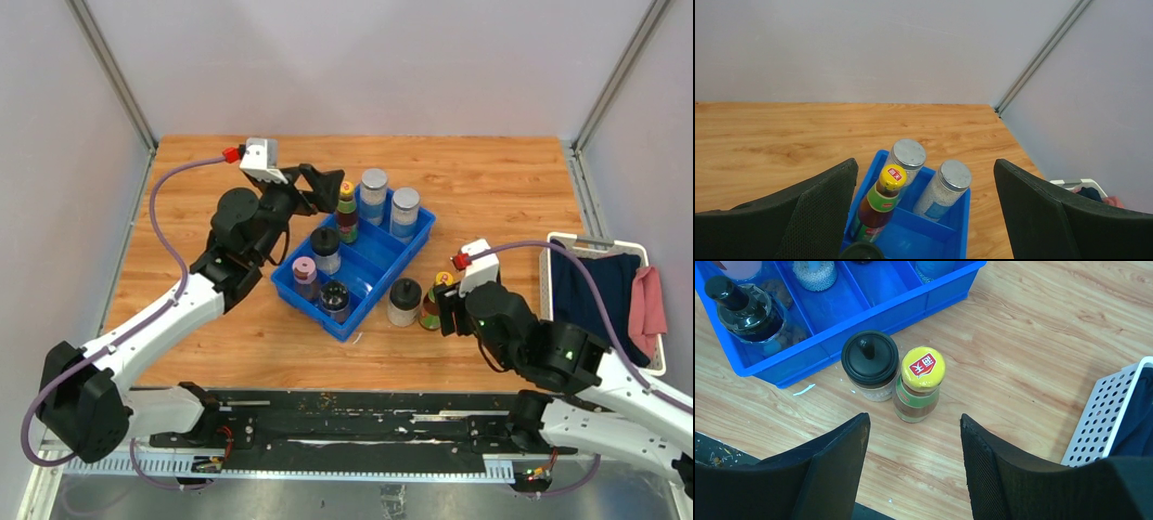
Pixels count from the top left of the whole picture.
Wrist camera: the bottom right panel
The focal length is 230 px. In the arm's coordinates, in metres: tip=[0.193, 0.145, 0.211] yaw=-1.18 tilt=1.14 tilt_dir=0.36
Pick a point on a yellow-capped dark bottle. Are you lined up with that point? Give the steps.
Yellow-capped dark bottle: at (921, 377)
Spot straight below the gripper: (908, 438)
Gap right in the picture ≈ 0.006 m
Gap up in the picture ≈ 0.031 m
Picture right, in the arm's axes = (cos(yaw), sin(yaw)) = (cos(-1.18), sin(-1.18)) = (0.381, -0.925)
Picture up, in the arm's axes = (-sin(yaw), cos(yaw)) = (0.925, 0.381)
Move = gap right × picture right + gap up × picture up = 0.006 × (0.381, -0.925) + 0.031 × (0.925, 0.381) = (0.031, 0.006) m
Goal = tip + move = (0.193, 0.145) + (0.031, 0.006) = (0.224, 0.151) m
Length of the move = √(0.031² + 0.006²) = 0.032 m
Lined up (within 0.02 m)? 0.032 ≥ 0.02, so no
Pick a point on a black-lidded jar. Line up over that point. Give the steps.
Black-lidded jar: at (870, 363)
Spot straight below the gripper: (908, 438)
Gap right in the picture ≈ -0.042 m
Gap up in the picture ≈ 0.070 m
Picture right, in the arm's axes = (cos(yaw), sin(yaw)) = (cos(-1.18), sin(-1.18)) = (0.381, -0.925)
Picture up, in the arm's axes = (-sin(yaw), cos(yaw)) = (0.925, 0.381)
Move = gap right × picture right + gap up × picture up = -0.042 × (0.381, -0.925) + 0.070 × (0.925, 0.381) = (0.049, 0.066) m
Goal = tip + move = (0.193, 0.145) + (0.049, 0.066) = (0.242, 0.211) m
Length of the move = √(0.049² + 0.066²) = 0.082 m
Lined up before moving (within 0.02 m)? 0.082 ≥ 0.02, so no
